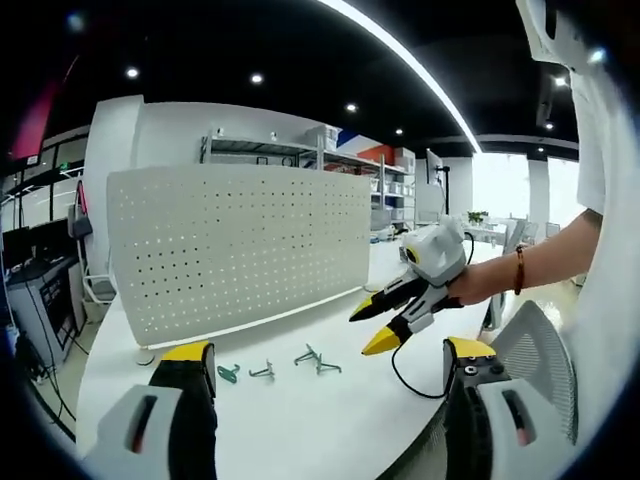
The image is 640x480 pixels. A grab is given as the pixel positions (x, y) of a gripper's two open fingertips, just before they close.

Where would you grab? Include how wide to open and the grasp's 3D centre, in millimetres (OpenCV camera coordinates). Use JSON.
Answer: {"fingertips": [[216, 371], [240, 382]], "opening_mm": 53, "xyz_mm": [-167, 227, 283]}

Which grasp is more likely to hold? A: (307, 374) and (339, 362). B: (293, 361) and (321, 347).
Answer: B

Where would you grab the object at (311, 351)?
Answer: [[302, 367], [332, 356]]

